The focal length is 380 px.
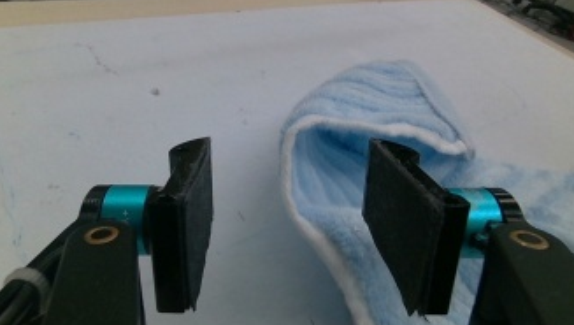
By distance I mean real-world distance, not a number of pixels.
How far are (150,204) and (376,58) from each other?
314 millimetres

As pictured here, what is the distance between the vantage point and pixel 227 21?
0.321 meters

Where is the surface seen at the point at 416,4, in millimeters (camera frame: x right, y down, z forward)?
(164, -202, 494)

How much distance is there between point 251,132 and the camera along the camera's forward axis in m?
0.230

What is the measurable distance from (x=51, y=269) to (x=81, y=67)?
20.1 centimetres

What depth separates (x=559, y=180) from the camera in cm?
28.0

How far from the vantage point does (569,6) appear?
10.183 ft

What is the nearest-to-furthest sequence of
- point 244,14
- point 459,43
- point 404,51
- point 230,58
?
point 230,58 → point 244,14 → point 404,51 → point 459,43

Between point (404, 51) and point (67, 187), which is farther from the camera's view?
point (404, 51)

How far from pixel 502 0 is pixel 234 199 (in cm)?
347.5

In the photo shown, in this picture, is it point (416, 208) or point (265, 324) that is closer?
point (416, 208)

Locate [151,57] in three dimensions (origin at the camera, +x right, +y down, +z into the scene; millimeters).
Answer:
(-94, -73, 255)

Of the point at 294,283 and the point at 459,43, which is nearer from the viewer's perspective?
the point at 294,283

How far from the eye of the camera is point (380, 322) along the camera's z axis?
13.6 centimetres

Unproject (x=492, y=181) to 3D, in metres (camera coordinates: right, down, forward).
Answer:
(0.129, 0.012, 0.253)

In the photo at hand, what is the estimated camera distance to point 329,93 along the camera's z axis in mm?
216

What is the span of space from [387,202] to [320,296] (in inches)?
3.44

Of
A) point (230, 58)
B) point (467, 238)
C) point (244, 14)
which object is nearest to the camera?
point (467, 238)

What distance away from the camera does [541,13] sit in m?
3.113

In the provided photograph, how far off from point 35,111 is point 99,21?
0.358 feet

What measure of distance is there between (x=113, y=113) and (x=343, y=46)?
21.9 cm

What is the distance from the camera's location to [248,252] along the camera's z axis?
172 millimetres

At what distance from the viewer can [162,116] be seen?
21.7 cm
